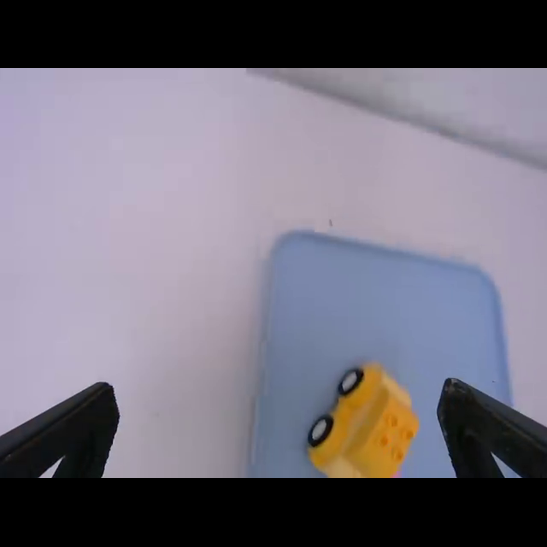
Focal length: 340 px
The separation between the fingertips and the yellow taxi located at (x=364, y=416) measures 20.2 centimeters.
